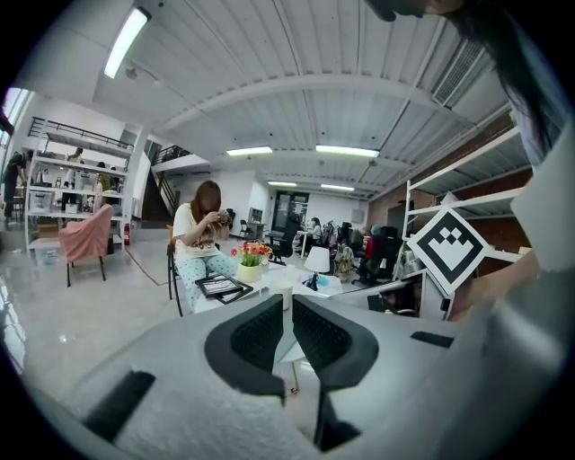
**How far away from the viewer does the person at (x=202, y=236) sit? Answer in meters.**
That's 0.991 m.

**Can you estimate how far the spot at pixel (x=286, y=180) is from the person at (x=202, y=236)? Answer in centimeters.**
Just about 468.2 cm.

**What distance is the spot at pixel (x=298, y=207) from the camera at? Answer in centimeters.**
That's 526.5 cm.

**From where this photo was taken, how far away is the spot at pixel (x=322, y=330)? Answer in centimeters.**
I'd say 6.7 cm.

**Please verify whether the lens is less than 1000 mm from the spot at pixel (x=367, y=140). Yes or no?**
No

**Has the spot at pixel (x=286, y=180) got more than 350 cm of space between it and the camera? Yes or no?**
Yes

